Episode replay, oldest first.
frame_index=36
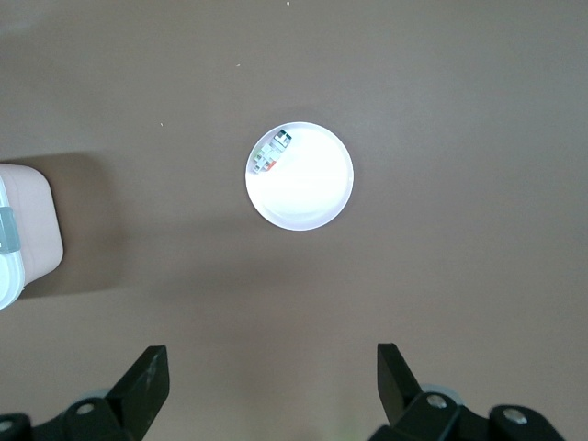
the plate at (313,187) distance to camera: 623 millimeters
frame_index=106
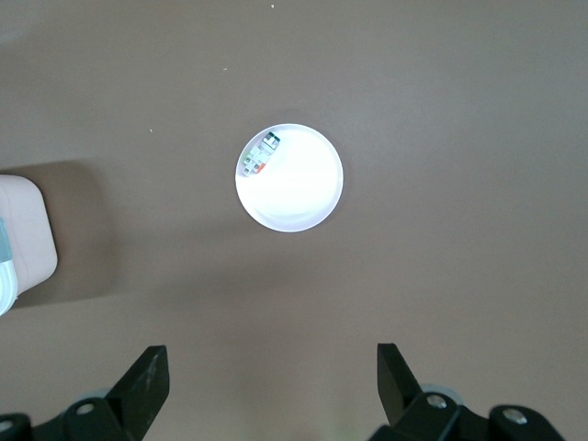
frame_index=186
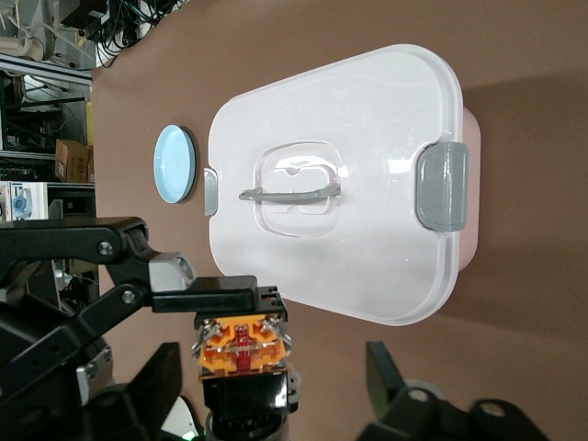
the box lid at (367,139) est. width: 303 millimeters
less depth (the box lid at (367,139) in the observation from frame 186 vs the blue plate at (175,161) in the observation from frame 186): the box lid
